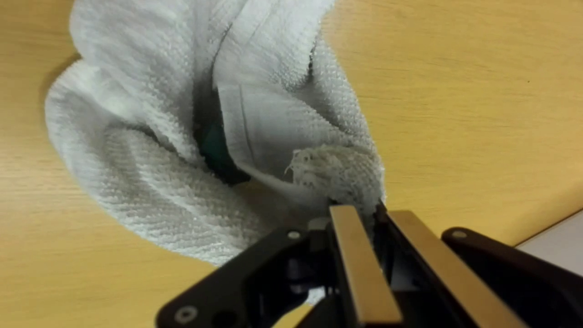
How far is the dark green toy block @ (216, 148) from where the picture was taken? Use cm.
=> It's roughly 23.3 cm from the lens.
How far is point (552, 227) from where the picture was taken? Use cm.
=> It's roughly 52.8 cm from the lens.
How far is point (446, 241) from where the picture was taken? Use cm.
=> It's roughly 12.2 cm from the lens.
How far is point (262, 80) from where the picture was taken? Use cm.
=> It's roughly 23.0 cm from the lens.
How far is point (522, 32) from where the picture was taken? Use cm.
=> It's roughly 30.8 cm from the lens.
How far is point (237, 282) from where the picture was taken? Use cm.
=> It's roughly 9.1 cm from the lens.
